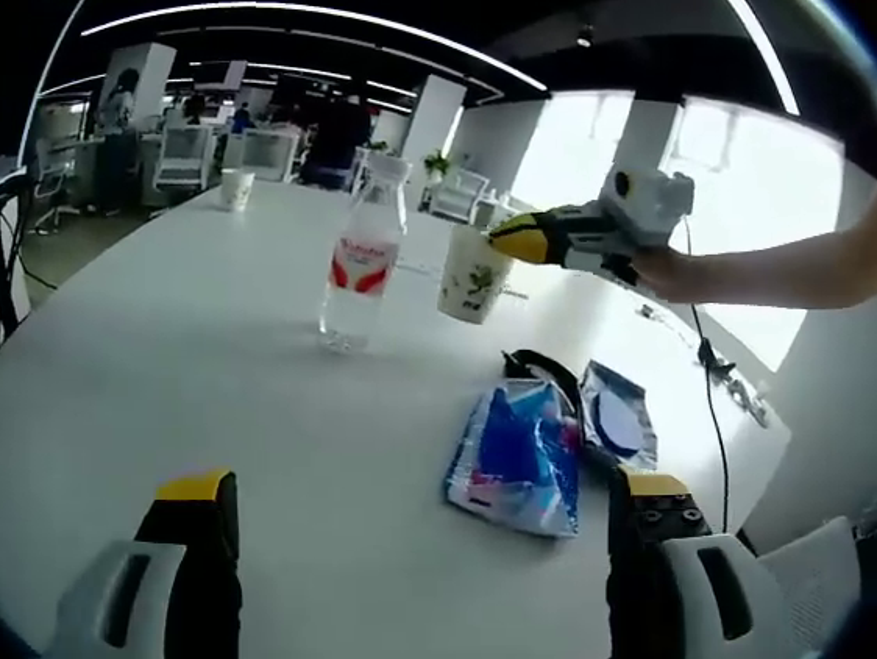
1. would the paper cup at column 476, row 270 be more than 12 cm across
no
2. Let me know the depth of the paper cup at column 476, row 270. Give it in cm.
28.3 cm
